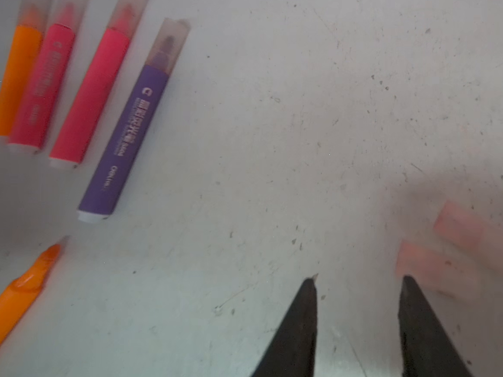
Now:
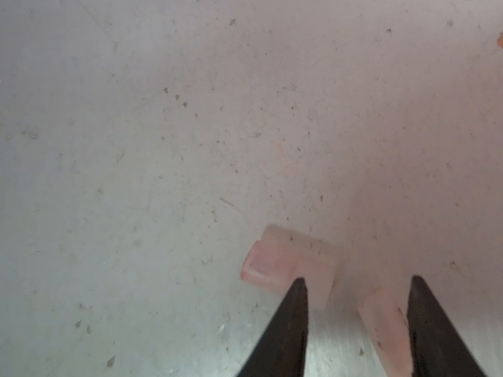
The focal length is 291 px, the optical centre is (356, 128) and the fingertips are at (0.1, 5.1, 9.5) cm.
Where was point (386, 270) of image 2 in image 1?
out of view
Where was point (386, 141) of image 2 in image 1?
out of view
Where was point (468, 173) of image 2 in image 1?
out of view
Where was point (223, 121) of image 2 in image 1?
[416, 104]
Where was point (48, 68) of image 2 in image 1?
[291, 56]
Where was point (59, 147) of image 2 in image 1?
[293, 109]
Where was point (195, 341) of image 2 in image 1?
[382, 277]
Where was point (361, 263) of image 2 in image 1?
out of view
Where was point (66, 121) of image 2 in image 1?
[300, 92]
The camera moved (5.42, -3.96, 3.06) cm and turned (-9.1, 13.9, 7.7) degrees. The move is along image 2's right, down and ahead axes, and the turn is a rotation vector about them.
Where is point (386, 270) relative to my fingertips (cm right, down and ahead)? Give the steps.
In image 1: out of view, so can't triangulate
Depth ≈ 13.0 cm
Right of the camera ≈ 1.4 cm
Down from the camera ≈ 5.9 cm
From the fingertips = (right, down, depth) - fingertips = (1.4, 5.9, 13.0) - (0.1, 5.1, 9.5) = (1.3, 0.8, 3.5) cm
If I closed now, would that point be between the fingertips? no
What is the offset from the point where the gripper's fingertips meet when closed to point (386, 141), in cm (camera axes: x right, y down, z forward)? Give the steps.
In image 1: out of view, so can't triangulate
Depth ≈ 14.0 cm
Right of the camera = (x - centre x) * depth / focal length = (386 - 356) * 14.0 / 291 = 1.4 cm
Down from the camera = (y - centre y) * depth / focal length = (141 - 128) * 14.0 / 291 = 0.6 cm
From the fingertips = (right, down, depth) - fingertips = (1.4, 0.6, 14.0) - (0.1, 5.1, 9.5) = (1.3, -4.5, 4.5) cm
If I closed now, would that point be between the fingertips? no
